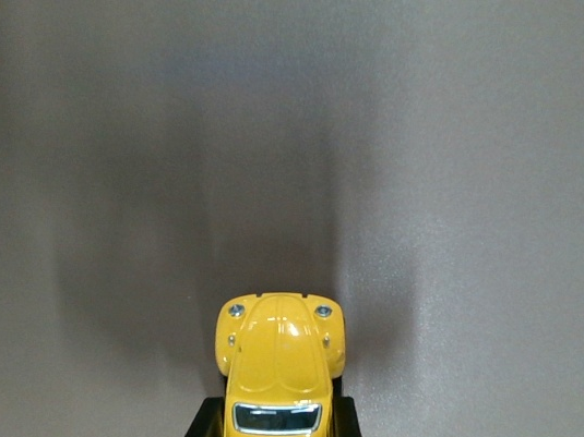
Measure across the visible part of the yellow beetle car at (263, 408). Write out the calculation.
True size ~ 3.3 cm
Edge pixels: (225, 408), (331, 408)
Apparent size = 331 - 225 = 106 px
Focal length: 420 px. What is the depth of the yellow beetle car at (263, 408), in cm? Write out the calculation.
Depth = focal length * true size / apparent size = 420 * 3.3 / 106 = 13.1 cm
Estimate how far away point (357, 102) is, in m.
0.156
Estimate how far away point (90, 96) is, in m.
0.158
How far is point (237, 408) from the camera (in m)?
0.132
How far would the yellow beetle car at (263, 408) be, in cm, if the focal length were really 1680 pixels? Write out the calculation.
Depth = focal length * true size / apparent size = 1680 * 3.3 / 106 = 52.3 cm
